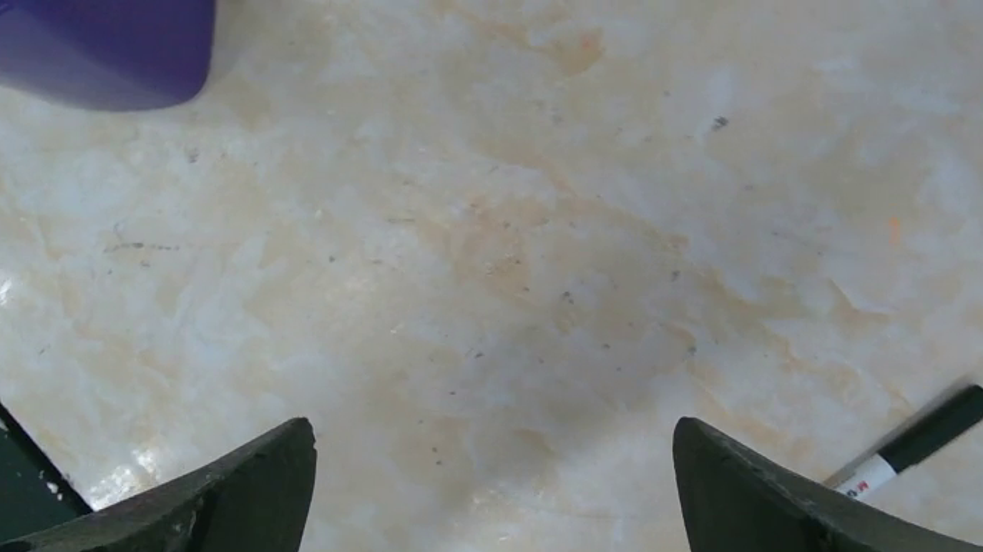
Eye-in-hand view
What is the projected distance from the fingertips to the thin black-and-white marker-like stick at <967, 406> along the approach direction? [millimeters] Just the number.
50
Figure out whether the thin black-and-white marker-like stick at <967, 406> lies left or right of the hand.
right
